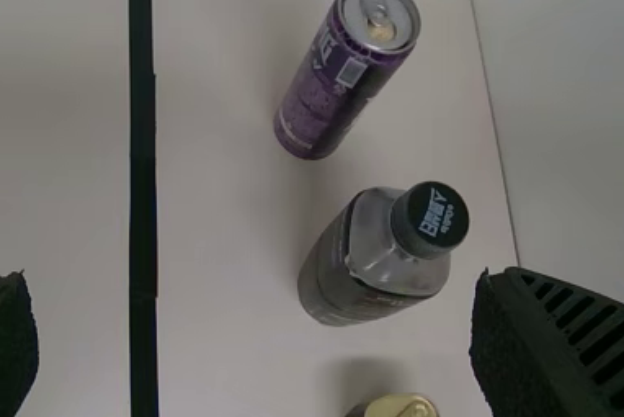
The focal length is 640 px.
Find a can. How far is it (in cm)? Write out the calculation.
Position in the image: (366, 36)
Edge pixels: (311, 47), (377, 92)
Size in the image = √((377 - 311)² + (92 - 47)²) = 80 px
Real size ≈ 5.1 cm
Depth = focal length · real size / size in the image = 640 · 5.1 / 80 = 40.8 cm
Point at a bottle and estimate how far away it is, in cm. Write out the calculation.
Position in the image: (381, 260)
Edge pixels: (363, 192), (401, 307)
Size in the image = √((401 - 363)² + (307 - 192)²) = 121 px
Real size ≈ 7.3 cm
Depth = focal length · real size / size in the image = 640 · 7.3 / 121 = 38.6 cm
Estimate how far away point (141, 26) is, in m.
0.51
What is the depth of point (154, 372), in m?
0.44
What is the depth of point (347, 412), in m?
0.47
